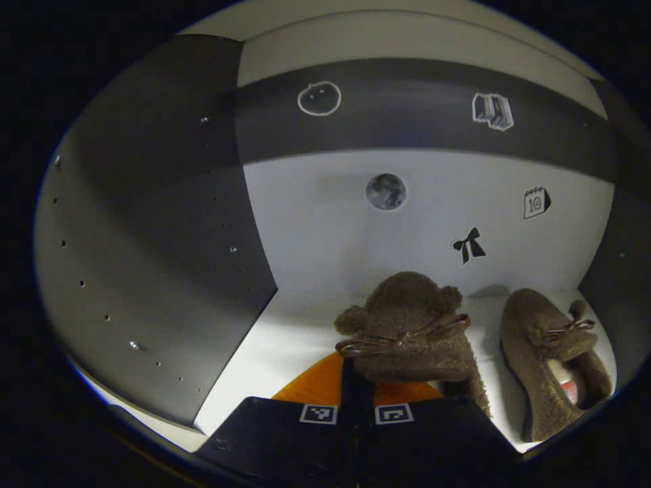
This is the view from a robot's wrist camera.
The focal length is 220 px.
Quick one: depth of the point at column 441, row 184 in inches? Leave out the unit.

6.7

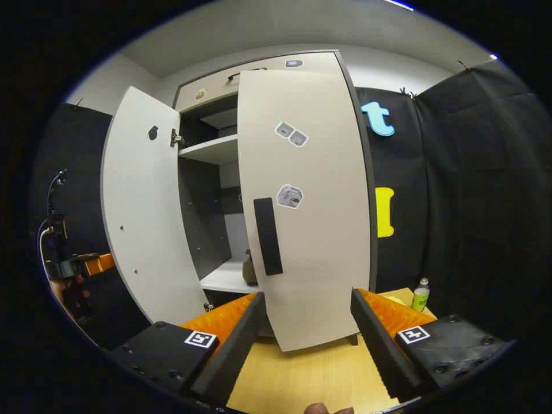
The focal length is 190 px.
Quick one: depth of the point at column 211, row 318 in inches? Leave out the unit.

3.7

